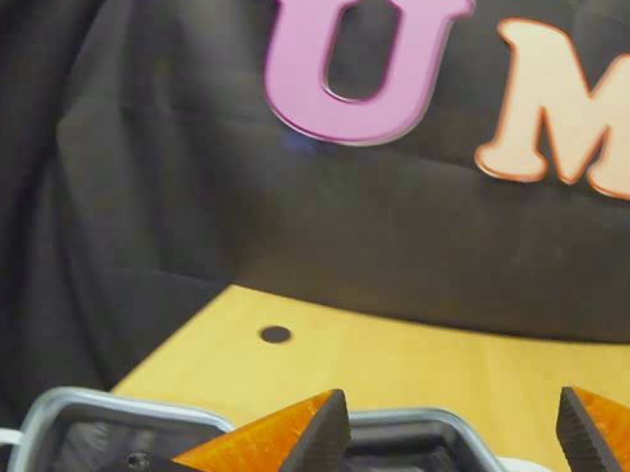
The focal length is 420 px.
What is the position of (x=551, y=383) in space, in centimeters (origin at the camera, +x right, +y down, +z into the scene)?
(35.8, 28.0, 53.3)

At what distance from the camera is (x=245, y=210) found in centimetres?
72.6

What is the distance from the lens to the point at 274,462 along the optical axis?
100 millimetres

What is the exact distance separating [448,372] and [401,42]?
0.593m

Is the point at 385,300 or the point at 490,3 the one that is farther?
the point at 385,300

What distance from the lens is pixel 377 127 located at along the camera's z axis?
60.8cm

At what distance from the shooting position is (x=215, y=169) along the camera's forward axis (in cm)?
71.2

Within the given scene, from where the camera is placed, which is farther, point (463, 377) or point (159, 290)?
point (159, 290)

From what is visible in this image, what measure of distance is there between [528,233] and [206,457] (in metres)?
0.649

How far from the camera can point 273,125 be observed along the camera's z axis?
656 millimetres

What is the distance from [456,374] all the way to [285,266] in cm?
36.6

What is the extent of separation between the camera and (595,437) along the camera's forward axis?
0.085 meters

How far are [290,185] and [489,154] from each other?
0.332 metres

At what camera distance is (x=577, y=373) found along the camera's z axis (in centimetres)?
55.4

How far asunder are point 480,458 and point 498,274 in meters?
0.410

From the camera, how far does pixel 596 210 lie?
56.8 centimetres

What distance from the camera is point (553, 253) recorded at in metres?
0.612

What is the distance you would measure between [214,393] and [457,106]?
58.9cm

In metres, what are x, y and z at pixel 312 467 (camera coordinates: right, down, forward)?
(-0.008, 0.080, 0.109)

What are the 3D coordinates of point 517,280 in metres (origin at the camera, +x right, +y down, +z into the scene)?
(0.350, 0.093, 0.646)

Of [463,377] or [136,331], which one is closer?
[463,377]
